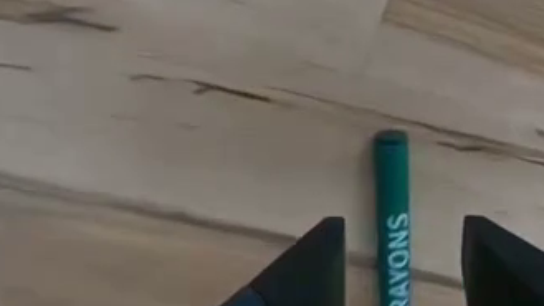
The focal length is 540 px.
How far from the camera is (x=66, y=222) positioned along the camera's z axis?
14.3 cm

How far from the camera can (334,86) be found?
0.411ft

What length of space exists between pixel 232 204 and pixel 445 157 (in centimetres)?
5.4

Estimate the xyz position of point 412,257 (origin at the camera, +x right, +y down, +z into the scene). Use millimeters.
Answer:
(37, 27, 137)

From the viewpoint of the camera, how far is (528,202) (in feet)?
0.424

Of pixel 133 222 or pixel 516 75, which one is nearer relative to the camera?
pixel 516 75

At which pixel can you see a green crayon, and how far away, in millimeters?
[392, 268], 132 millimeters

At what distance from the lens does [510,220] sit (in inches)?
5.16

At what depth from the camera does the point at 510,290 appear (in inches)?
2.95

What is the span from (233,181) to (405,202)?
0.139ft

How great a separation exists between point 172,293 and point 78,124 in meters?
0.049

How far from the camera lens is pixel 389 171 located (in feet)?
0.410

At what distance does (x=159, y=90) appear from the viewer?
0.130 m

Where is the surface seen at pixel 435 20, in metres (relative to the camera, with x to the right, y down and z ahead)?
(0.037, -0.030, 0.118)

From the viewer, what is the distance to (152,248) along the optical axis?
143 millimetres

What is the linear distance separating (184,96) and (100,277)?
5.4 centimetres
